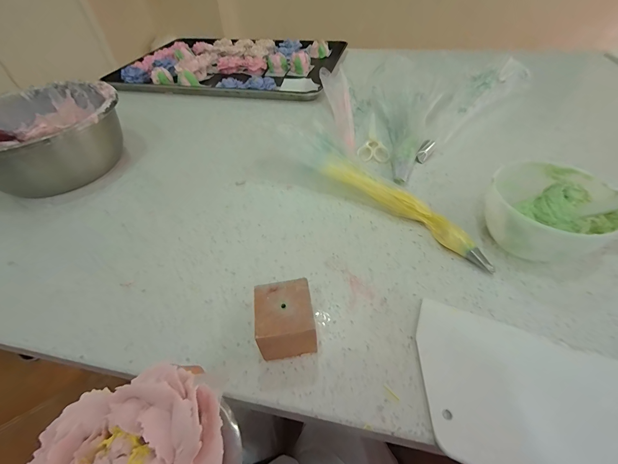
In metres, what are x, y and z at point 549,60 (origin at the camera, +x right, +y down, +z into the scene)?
(0.684, -0.488, 0.812)

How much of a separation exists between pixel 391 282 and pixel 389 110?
0.380 meters

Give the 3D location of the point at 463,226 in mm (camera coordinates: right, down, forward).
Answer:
(200, -7, 369)

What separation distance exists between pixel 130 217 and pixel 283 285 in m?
0.287

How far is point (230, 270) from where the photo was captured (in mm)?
336

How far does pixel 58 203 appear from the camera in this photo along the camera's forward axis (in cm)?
45.3

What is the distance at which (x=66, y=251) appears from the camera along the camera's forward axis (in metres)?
0.388

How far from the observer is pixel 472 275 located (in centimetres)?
31.5

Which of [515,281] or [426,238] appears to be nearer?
[515,281]

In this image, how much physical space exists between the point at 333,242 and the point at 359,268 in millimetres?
49

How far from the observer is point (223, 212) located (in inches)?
16.00

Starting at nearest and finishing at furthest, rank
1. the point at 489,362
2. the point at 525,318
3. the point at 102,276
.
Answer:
the point at 489,362 → the point at 525,318 → the point at 102,276

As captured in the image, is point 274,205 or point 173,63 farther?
point 173,63

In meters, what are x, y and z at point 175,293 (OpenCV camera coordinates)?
(-0.151, 0.069, 0.321)

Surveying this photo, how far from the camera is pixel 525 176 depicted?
357 mm

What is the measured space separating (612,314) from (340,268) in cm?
26.7

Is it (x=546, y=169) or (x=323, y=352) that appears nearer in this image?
(x=323, y=352)

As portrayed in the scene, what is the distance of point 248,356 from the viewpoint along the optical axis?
0.877ft

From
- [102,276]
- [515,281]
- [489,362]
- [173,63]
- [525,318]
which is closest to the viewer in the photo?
[489,362]

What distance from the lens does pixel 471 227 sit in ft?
1.202

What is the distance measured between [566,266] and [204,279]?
0.406m

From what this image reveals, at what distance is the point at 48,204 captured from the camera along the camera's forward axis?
45.3 centimetres

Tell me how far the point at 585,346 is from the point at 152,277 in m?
0.444
